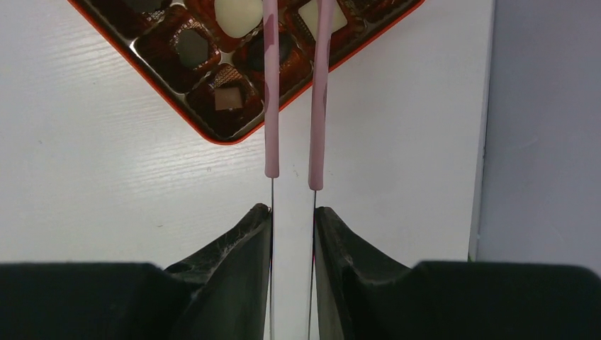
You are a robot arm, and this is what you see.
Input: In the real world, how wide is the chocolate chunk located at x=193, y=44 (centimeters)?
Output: 2.3 cm.
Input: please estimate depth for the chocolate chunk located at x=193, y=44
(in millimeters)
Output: 223 mm.
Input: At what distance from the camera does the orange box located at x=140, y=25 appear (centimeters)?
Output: 20.0 cm.
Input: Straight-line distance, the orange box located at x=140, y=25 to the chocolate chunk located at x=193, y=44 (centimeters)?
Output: 3.6 cm.
